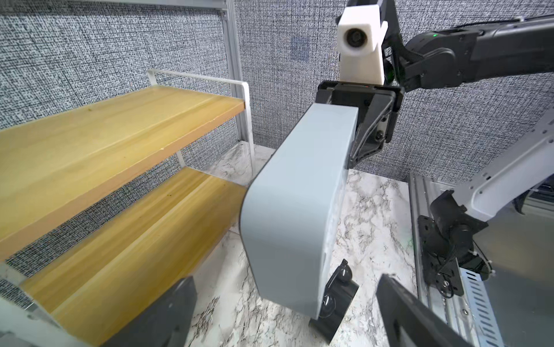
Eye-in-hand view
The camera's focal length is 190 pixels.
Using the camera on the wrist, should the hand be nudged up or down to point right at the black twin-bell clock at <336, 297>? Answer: For the fingers to point right at the black twin-bell clock at <336, 297>, the wrist-cam view says move down.
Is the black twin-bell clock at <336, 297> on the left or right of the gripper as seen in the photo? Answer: Relative to the end effector, the black twin-bell clock at <336, 297> falls on the right.
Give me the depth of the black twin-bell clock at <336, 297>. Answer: The range from the camera to the black twin-bell clock at <336, 297> is 303 mm.
